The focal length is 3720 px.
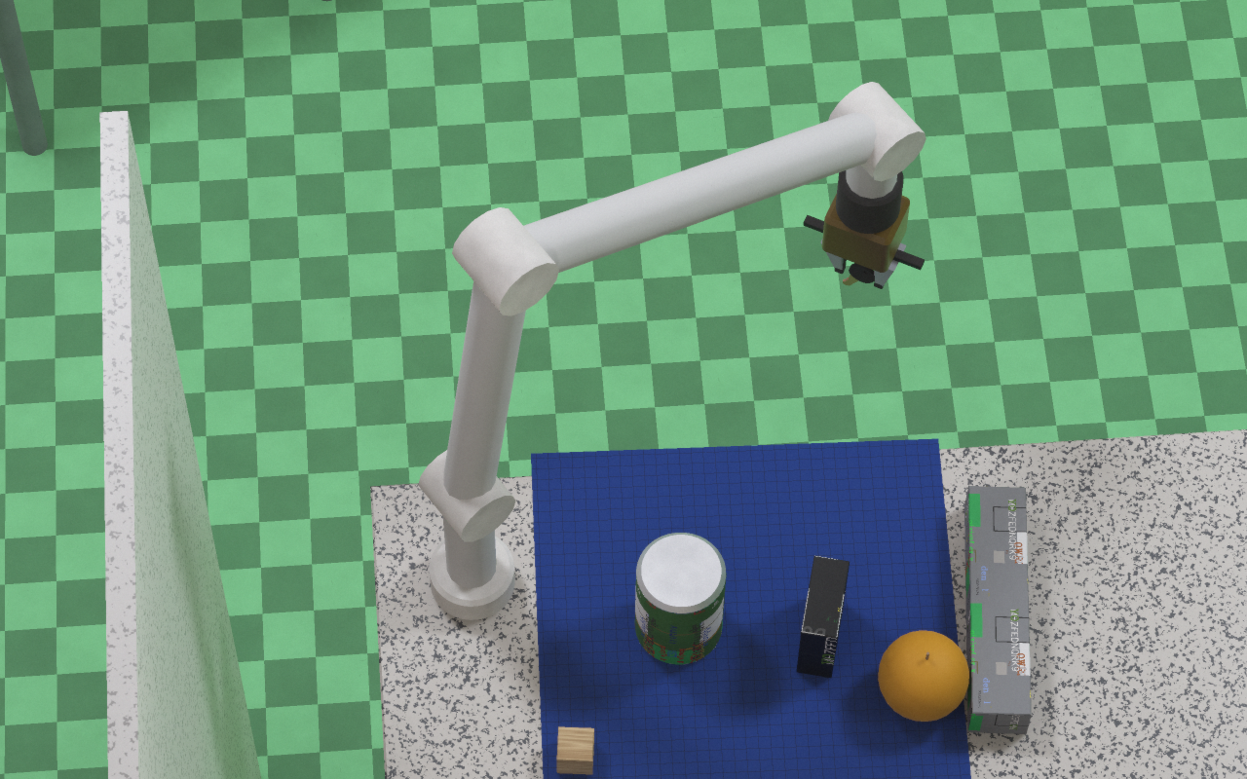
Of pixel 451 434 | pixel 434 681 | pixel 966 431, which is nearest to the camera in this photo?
pixel 451 434

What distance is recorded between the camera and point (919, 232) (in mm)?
4098

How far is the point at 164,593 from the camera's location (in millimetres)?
2739

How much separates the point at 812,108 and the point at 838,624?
121.9cm

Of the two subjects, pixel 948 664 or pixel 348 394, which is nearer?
pixel 948 664

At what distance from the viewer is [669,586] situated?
3051mm

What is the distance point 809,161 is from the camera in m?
2.926

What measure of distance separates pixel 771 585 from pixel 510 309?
52.7 cm

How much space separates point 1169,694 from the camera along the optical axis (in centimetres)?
312.9

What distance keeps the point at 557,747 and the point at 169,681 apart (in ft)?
1.460

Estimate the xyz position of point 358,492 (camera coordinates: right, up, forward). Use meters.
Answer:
(-0.280, -0.109, 3.939)

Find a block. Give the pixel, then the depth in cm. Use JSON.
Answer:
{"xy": [575, 750], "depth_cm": 306.8}

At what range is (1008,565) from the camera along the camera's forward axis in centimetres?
314.0

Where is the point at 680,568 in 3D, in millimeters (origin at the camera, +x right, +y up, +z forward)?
(47, -147, 3059)

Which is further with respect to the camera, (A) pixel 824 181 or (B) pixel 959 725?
(A) pixel 824 181

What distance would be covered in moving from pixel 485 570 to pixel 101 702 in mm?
842

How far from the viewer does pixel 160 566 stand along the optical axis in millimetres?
2720

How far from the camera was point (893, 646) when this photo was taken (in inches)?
121.52
